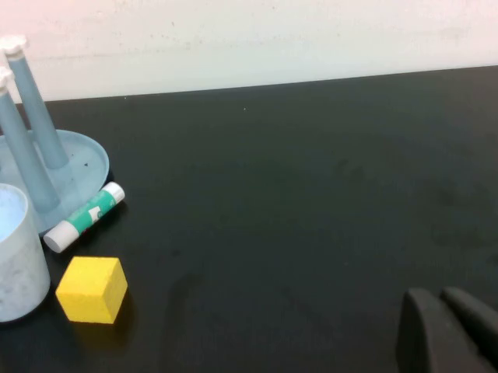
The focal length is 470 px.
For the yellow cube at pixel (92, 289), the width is 4.3 cm.
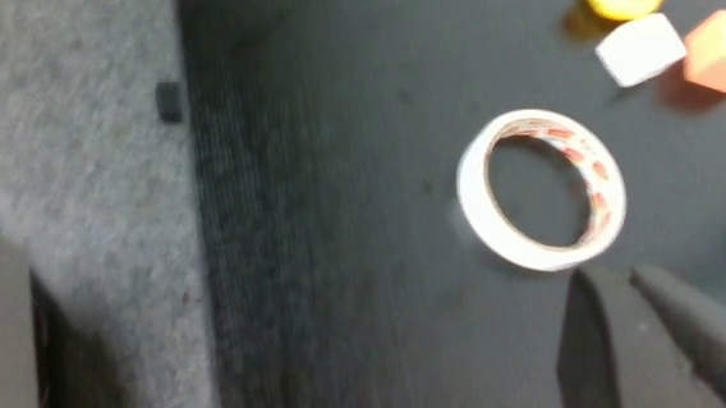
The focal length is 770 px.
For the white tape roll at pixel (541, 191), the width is 9.1 cm.
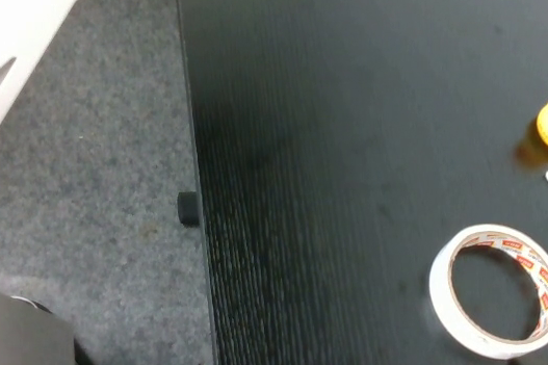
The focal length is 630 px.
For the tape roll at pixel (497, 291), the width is 9.1 cm.
